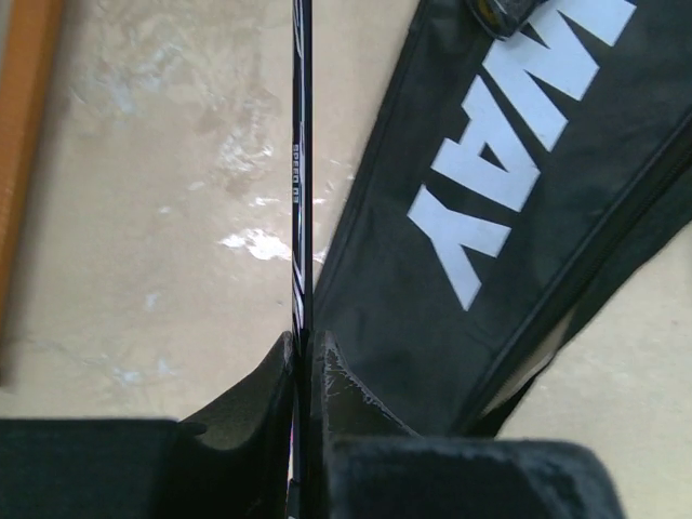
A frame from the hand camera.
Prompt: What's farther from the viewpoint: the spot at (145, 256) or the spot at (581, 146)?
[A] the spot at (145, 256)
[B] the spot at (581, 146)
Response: [A]

